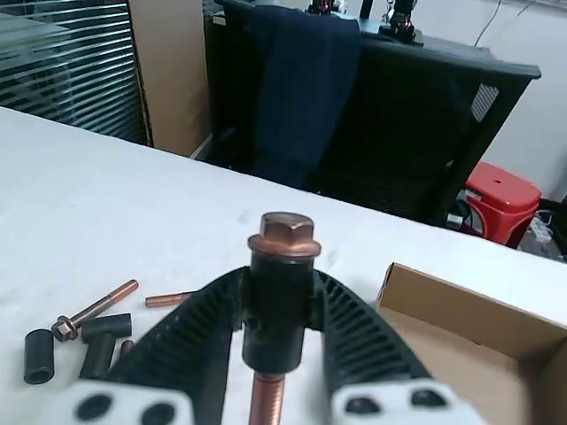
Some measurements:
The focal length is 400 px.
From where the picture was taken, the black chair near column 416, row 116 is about 646mm away.
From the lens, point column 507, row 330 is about 322mm away.
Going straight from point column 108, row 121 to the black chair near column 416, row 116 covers 678mm.
